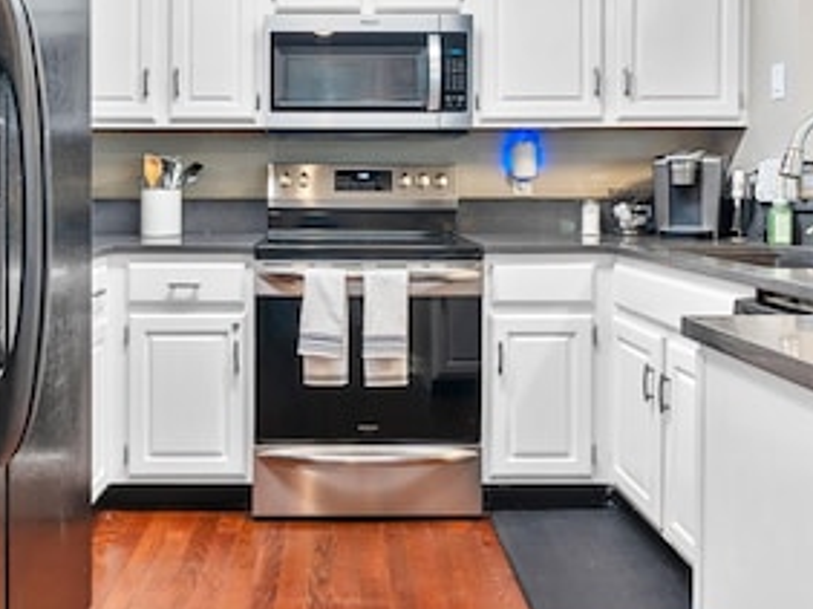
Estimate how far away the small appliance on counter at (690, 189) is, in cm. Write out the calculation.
Opposite edges: (690, 151), (690, 237)
Actual span ≈ 31.6 cm
Apparent span = 237 − 151 = 86 px
Focal length ≈ 880 px
Distance = focal length × actual span / apparent span = 880 × 31.6 / 86 = 323.3 cm
